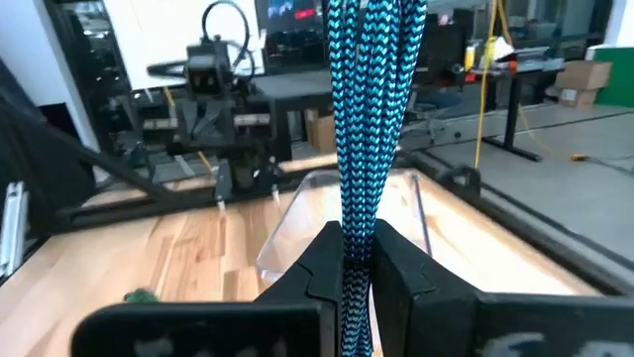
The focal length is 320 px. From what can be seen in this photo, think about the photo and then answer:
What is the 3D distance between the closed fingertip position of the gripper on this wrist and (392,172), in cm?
60.6

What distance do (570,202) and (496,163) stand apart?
755mm

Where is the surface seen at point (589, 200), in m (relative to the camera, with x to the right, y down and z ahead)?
(1.798, 0.152, 2.140)

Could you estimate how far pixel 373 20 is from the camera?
0.242 feet

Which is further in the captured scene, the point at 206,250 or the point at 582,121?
the point at 582,121

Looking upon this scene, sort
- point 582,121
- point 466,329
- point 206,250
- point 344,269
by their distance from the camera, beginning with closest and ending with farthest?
1. point 466,329
2. point 344,269
3. point 206,250
4. point 582,121

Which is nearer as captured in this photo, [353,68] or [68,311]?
[353,68]

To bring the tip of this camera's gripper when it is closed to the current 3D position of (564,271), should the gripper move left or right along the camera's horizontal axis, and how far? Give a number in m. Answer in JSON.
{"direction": "right", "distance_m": 0.279}

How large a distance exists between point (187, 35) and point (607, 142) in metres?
3.89

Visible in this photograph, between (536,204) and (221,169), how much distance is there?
2201 millimetres

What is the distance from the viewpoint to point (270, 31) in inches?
49.40

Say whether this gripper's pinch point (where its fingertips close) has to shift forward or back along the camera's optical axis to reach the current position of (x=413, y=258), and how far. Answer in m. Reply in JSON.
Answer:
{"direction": "back", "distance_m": 0.034}

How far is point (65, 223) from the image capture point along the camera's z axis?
57.7 cm

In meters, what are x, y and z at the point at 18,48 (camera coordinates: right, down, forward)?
(-2.554, -1.088, 2.660)

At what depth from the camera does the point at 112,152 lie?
3323mm

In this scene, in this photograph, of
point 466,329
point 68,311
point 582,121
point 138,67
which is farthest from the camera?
point 582,121

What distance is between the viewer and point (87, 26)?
288.6 centimetres

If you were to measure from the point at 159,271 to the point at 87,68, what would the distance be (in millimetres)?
3454

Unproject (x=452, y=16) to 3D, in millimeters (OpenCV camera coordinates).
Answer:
(864, -1086, 2136)

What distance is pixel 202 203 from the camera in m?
0.62

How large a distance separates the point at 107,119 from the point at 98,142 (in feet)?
0.82

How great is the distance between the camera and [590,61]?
393.1 centimetres

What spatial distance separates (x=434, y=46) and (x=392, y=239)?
2371 mm

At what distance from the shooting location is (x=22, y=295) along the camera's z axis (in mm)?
432

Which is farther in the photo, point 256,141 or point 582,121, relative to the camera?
point 582,121

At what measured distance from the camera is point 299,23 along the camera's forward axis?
103.1cm

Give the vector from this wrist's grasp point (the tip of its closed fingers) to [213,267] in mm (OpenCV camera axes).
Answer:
(-166, 108, 344)
